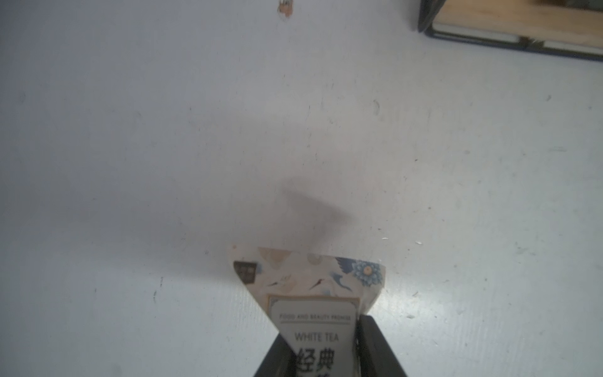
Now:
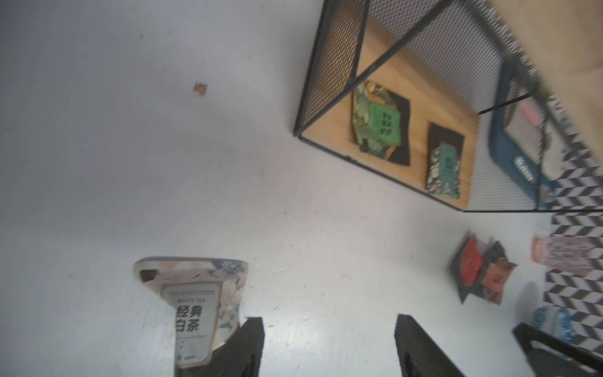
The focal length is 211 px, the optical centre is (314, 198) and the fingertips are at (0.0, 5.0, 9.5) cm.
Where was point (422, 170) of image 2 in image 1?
out of view
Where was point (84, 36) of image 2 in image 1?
out of view
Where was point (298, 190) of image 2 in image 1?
[434, 122]
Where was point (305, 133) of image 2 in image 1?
[439, 20]
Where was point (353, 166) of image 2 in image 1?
[536, 55]
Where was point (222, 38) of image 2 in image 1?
out of view
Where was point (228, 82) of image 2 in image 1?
out of view
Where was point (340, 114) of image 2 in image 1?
out of view
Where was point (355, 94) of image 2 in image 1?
out of view
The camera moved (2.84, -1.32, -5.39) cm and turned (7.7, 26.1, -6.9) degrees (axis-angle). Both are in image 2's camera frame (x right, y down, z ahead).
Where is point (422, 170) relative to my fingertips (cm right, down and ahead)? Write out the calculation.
Match in image 1: out of view, so can't triangulate
Estimated depth ≈ 29.5 cm
Right of the camera ≈ 15.1 cm
Down from the camera ≈ -3.7 cm
Offset = (right, down, depth) - fingertips = (15.1, -3.7, 29.5) - (0.0, 5.0, 9.5) = (15.1, -8.7, 20.0) cm
Is that point where the fingertips would close? no
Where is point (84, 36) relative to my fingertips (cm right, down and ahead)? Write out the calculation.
Match in image 1: out of view, so can't triangulate
Estimated depth ≈ 14.3 cm
Right of the camera ≈ -15.6 cm
Down from the camera ≈ -10.2 cm
Offset = (right, down, depth) - fingertips = (-15.6, -10.2, 14.3) - (0.0, 5.0, 9.5) = (-15.6, -15.2, 4.8) cm
Is that point where the fingertips would close? no
